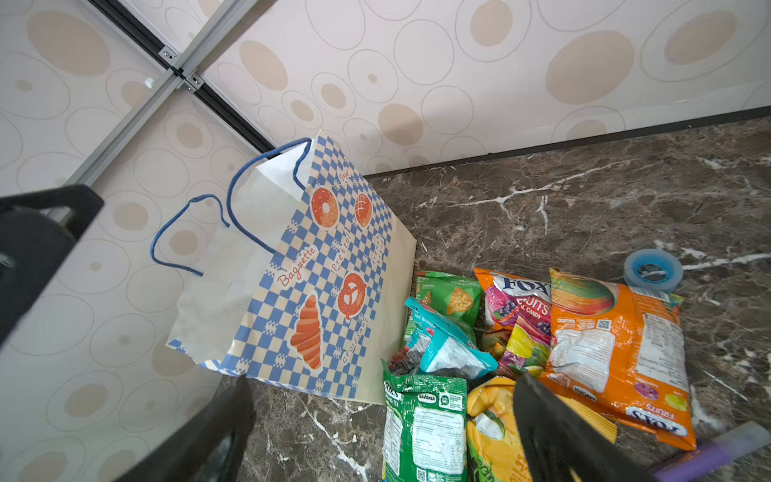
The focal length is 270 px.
- How far is the fingertip position from the small blue tape roll in metres?
- Approximately 0.386 m.
- I need to line up with the orange packet located at (x=617, y=358). How far sideways in metres?
- Around 0.242 m right.
- sideways move needed to align with the bag located at (x=290, y=307) in metres?
- Should be 0.090 m left.
- Ignoring left-right and up-down, how far ahead of the fingers along the approach axis is the bag located at (x=290, y=307) in metres?
- Roughly 0.146 m ahead of the tips.
